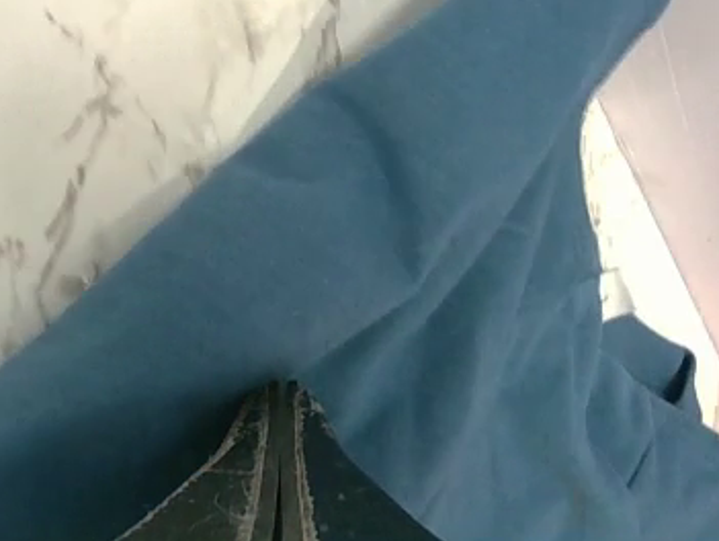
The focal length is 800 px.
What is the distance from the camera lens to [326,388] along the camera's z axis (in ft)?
0.52

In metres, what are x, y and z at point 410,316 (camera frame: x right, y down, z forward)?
(0.011, 0.010, 0.171)

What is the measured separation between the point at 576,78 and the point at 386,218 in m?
0.06

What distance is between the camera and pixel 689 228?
285mm

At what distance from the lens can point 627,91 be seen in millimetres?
246

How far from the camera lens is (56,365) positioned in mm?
116

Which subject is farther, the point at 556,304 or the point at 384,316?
the point at 556,304

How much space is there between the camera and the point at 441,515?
0.647 feet

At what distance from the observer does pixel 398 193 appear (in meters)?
0.16

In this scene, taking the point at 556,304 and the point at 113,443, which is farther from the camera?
the point at 556,304

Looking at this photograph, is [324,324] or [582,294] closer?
[324,324]

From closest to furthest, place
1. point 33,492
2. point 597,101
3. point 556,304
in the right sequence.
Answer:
point 33,492, point 556,304, point 597,101

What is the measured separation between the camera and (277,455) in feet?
0.35

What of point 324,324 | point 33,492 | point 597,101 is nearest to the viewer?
point 33,492

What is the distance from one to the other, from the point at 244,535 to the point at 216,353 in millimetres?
57

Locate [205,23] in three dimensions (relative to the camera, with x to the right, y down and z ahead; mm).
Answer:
(-27, -44, 141)

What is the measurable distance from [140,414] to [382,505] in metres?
0.05

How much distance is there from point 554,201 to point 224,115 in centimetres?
10.6

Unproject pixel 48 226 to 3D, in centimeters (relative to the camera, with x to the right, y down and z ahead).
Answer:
(-4.8, -0.7, 12.0)

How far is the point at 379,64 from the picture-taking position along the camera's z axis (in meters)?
0.16

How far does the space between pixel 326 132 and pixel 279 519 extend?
0.272 feet

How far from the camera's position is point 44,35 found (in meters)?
0.12

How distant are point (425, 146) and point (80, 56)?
0.220ft
